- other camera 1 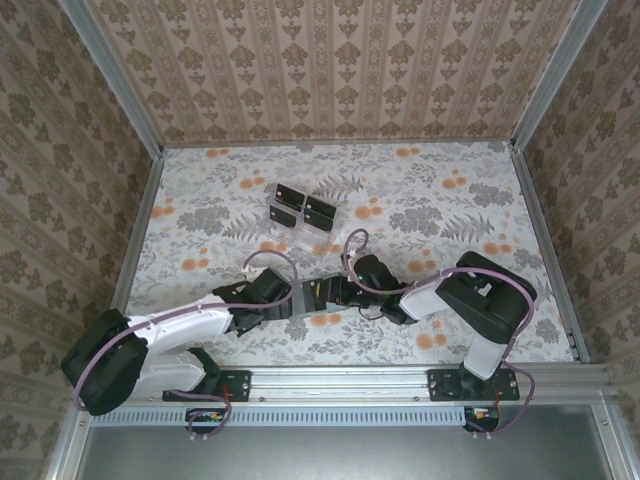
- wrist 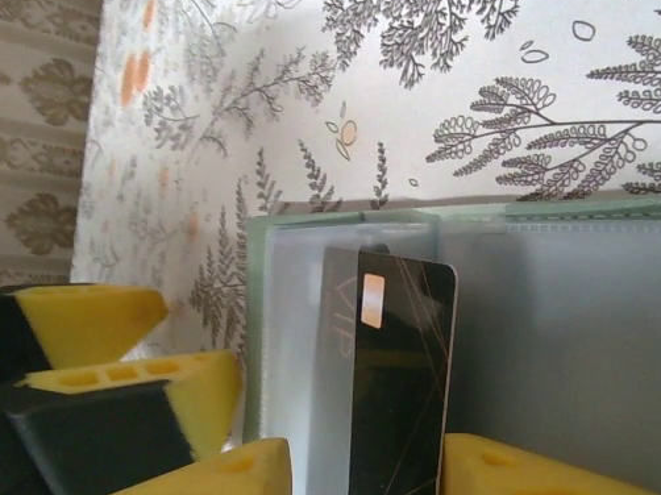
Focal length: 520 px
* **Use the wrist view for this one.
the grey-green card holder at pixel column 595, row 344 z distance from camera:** 8.1 cm
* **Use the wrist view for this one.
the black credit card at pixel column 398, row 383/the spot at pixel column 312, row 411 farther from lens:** The spot at pixel column 312, row 411
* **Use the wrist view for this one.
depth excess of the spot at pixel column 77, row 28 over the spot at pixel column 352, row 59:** 40.2 cm
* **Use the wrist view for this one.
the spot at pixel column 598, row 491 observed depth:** 6.6 cm
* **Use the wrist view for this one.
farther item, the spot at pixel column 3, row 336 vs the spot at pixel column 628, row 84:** The spot at pixel column 3, row 336
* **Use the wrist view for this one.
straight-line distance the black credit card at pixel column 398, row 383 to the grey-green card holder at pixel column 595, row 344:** 3.7 cm
